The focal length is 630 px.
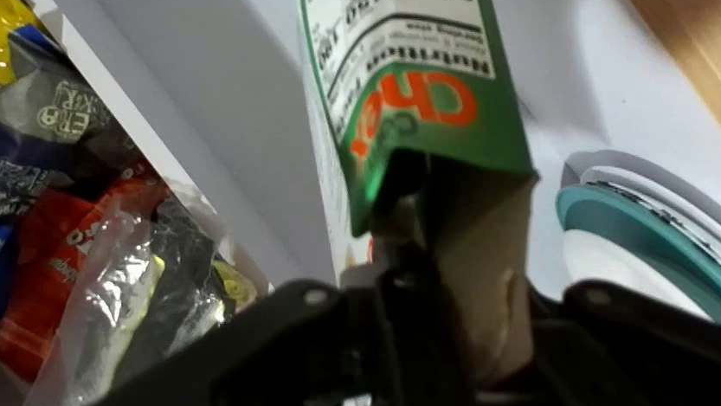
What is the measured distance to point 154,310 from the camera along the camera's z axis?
396mm

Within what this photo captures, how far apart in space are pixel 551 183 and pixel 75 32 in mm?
496

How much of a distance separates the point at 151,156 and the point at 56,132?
0.065m

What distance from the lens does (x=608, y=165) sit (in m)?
0.596

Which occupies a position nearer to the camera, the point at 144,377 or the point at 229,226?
the point at 144,377

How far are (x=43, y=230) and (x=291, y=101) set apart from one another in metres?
0.272

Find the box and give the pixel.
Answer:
(402, 7)

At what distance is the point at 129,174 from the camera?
577 mm

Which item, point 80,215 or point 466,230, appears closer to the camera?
point 466,230

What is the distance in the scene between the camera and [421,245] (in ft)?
0.454

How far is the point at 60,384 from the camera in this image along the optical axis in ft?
1.257

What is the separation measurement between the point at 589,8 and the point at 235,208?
310 mm

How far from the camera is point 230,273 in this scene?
1.366 feet

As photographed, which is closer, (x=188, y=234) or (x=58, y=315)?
(x=188, y=234)

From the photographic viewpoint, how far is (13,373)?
604 millimetres

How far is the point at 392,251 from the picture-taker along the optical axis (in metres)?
0.140

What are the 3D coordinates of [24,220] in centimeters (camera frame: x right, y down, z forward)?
(-29.6, 1.6, 53.4)

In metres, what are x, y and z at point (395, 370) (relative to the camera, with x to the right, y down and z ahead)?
(0.005, 0.024, 0.095)
